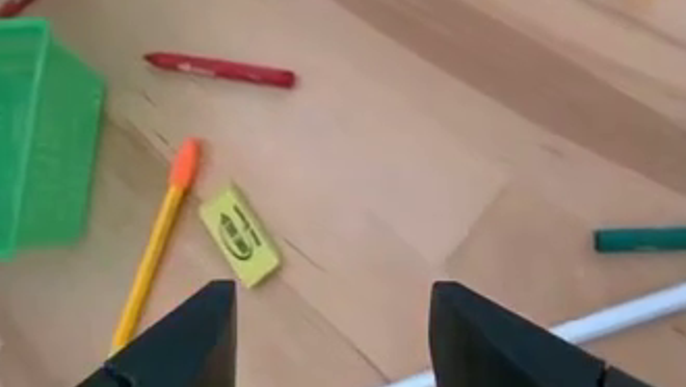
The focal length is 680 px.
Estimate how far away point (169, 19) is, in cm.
34.9
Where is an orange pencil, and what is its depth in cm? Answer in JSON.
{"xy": [154, 248], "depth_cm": 32.5}
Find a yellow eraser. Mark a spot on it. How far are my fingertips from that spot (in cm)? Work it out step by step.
Where the fingertips would meet: pixel (341, 308), depth ~ 10.9 cm
Yellow eraser: pixel (238, 236), depth ~ 30.6 cm
Ahead = object depth - fingertip depth = 30.6 - 10.9 = 19.7 cm
Right of the fingertips ~ -2.8 cm
Down from the fingertips ~ 0.1 cm
Distance = sqrt(ahead**2 + right**2 + down**2) = sqrt(19.7**2 + (-2.8)**2 + 0.1**2) = 19.9 cm
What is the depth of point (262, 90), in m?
0.317
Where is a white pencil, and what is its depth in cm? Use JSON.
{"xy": [628, 315], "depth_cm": 22.9}
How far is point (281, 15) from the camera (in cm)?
31.7
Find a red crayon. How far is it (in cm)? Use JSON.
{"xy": [221, 71], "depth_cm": 32.4}
